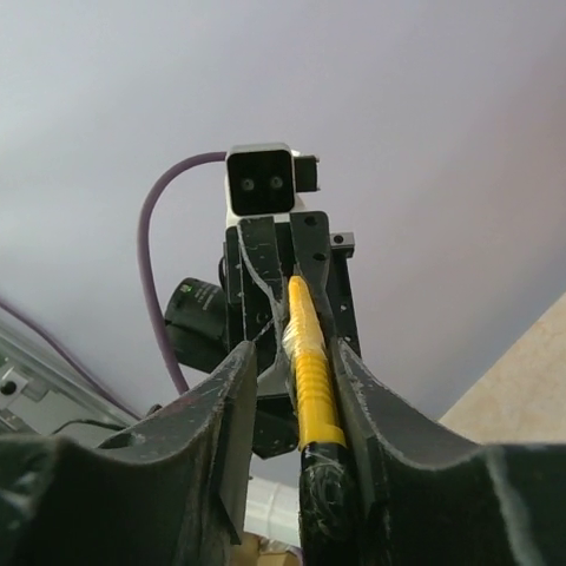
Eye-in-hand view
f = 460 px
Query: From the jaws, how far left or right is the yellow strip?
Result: Right by 3 millimeters.
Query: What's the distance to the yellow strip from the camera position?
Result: Approx. 132 millimeters.
